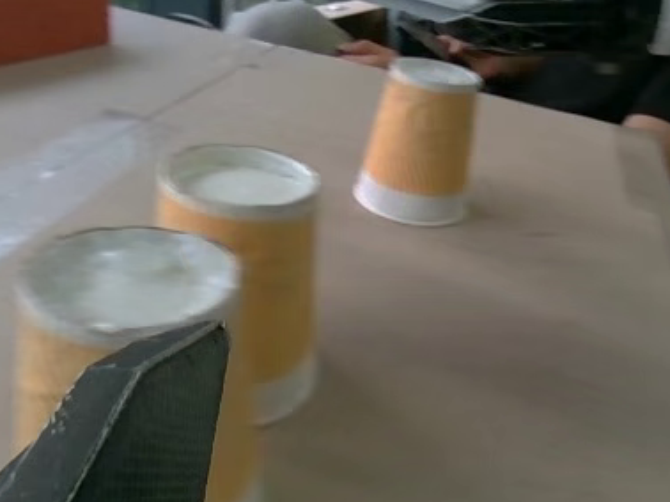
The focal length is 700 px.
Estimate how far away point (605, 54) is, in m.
0.353
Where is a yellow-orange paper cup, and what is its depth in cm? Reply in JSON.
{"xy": [96, 290], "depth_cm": 17.1}
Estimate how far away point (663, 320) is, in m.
0.371
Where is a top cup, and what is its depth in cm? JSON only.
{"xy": [415, 165], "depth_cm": 39.6}
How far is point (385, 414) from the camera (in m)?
0.268
